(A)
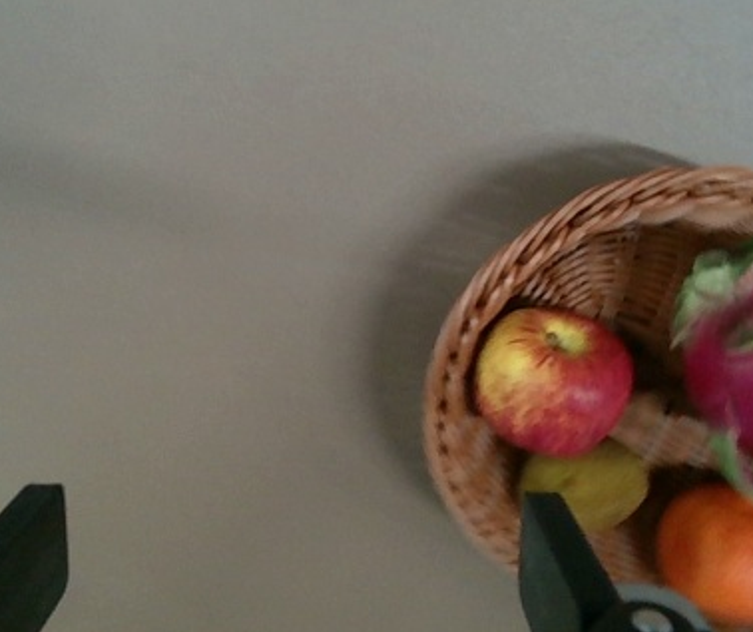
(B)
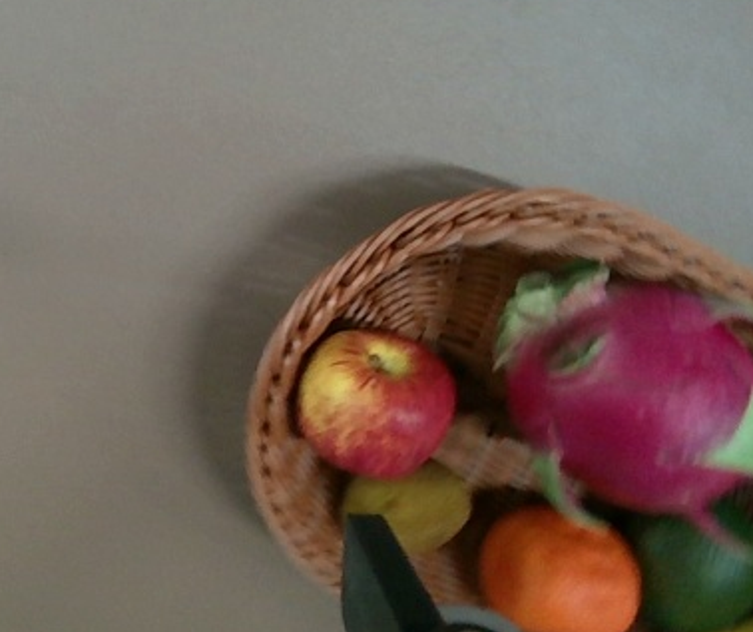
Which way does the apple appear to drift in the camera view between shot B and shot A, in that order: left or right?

right

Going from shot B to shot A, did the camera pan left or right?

left

